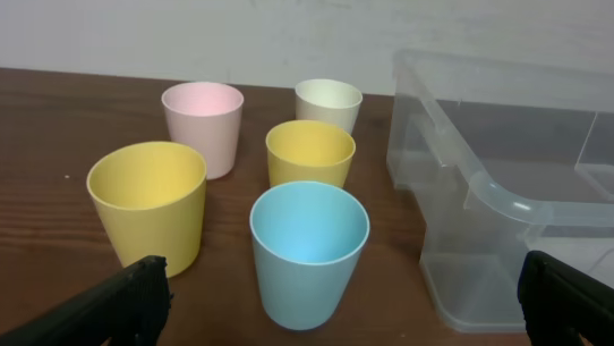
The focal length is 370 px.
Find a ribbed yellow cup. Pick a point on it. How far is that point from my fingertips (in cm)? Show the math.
Where the fingertips would meet: pixel (333, 272), depth ≈ 9.5 cm
Ribbed yellow cup: pixel (146, 180), depth ≈ 29.1 cm
Forward = object depth − fingertip depth = 29.1 − 9.5 = 19.6 cm
Right of the fingertips ≈ -15.0 cm
Down from the fingertips ≈ -0.3 cm
Distance = √(forward² + right² + down²) = √(19.6² + (-15.0)² + (-0.3)²) = 24.7 cm
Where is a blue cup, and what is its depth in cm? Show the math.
Position in the image: (309, 220)
Opposite edges: (304, 181), (322, 323)
Size in pixels = √((322 − 304)² + (323 − 181)²) = 143 px
Actual size ≈ 9.7 cm
Distance from the camera = focal length × actual size / size in pixels = 370 × 9.7 / 143 = 25.1 cm
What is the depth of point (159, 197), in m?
0.300
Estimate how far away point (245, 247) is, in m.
0.313
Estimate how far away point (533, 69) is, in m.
0.430
